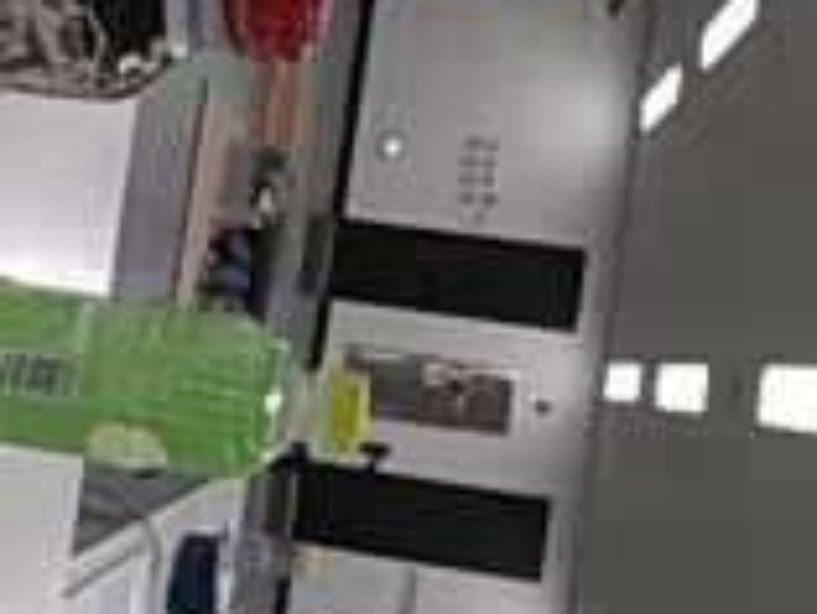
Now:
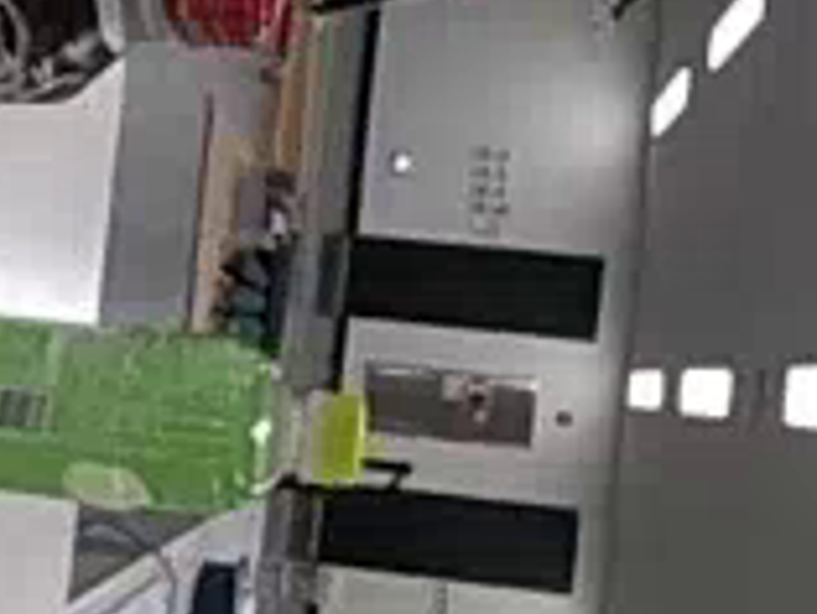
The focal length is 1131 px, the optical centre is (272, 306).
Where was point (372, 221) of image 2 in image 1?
[359, 204]
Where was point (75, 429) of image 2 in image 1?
[100, 393]
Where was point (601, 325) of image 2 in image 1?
[581, 316]
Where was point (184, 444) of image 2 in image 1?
[201, 412]
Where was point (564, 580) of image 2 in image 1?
[534, 567]
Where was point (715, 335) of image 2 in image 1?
[693, 331]
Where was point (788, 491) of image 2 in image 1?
[757, 488]
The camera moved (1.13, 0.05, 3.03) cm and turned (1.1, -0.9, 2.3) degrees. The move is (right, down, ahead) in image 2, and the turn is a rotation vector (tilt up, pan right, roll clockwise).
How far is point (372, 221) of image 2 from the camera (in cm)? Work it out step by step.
Same point in image 1: (359, 204)
Lens distortion: small
Corrected for the turn = (359, 204) rotated by (-1.1, 0.9, -2.3) degrees = (373, 222)
Disparity in x = 373 - 372 = 1 px, too small to triangulate
Depth by eye ≈ 818.9 cm
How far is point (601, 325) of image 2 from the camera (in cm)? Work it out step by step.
Same point in image 1: (581, 316)
Lens distortion: small
Corrected for the turn = (581, 316) rotated by (-1.1, 0.9, -2.3) degrees = (601, 325)
Disparity in x = 601 - 601 = 0 px, too small to triangulate
Depth by eye ≈ 785.5 cm
